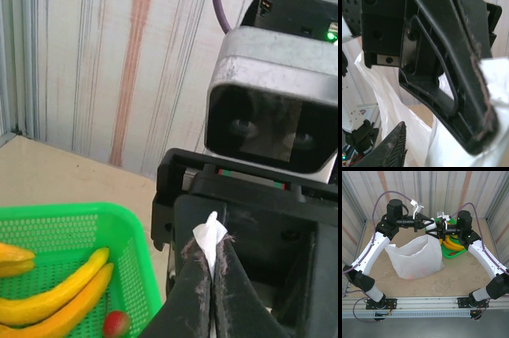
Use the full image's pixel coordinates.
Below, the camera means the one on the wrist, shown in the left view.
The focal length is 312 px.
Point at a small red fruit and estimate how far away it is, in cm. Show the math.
Pixel: (117, 323)
Endpoints: (104, 324), (129, 324)
Size in pixels = 129 − 104 = 25 px
True size ≈ 3.6 cm
Distance = focal length × true size ÷ size in pixels = 312 × 3.6 ÷ 25 = 44.9 cm
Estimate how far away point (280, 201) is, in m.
0.123
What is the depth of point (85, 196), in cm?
66.0
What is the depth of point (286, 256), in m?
0.124
